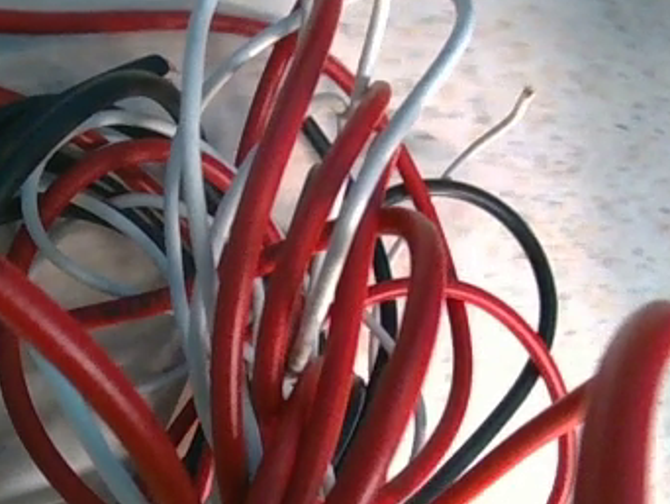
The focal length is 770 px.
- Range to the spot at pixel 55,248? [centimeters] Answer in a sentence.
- The spot at pixel 55,248 lies at roughly 10.2 cm from the camera.
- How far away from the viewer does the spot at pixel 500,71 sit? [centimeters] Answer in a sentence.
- Looking through the camera, the spot at pixel 500,71 is about 18.6 cm away.
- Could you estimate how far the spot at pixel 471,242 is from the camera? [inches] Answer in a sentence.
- The spot at pixel 471,242 has a depth from the camera of 7.1 in.
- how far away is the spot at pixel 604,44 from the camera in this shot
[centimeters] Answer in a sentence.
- The range from the camera to the spot at pixel 604,44 is 21.9 cm.
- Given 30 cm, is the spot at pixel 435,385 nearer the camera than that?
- Yes
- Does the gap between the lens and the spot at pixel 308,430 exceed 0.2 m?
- No
